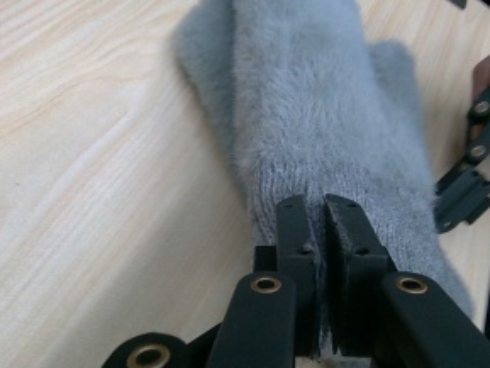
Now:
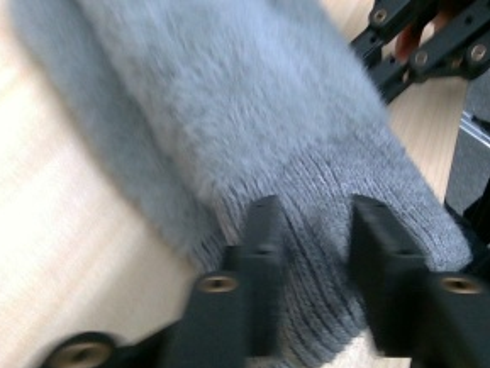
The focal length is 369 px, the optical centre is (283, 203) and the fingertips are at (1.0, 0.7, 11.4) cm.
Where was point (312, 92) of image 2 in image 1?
[378, 137]
